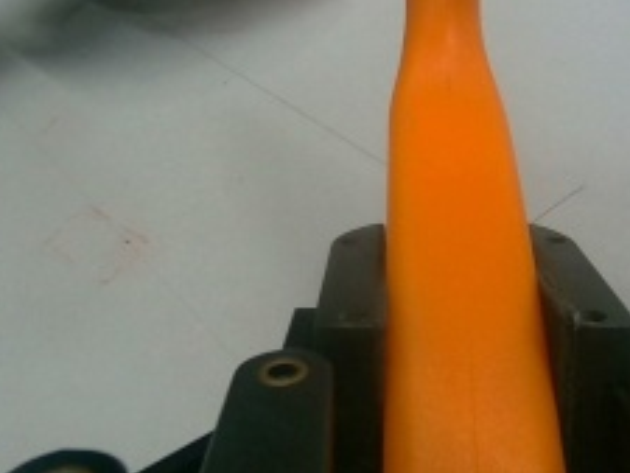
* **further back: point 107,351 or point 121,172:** point 121,172
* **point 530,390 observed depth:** 7.5 centimetres
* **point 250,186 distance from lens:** 25.5 centimetres
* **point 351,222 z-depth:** 22.8 centimetres
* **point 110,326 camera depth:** 22.9 centimetres
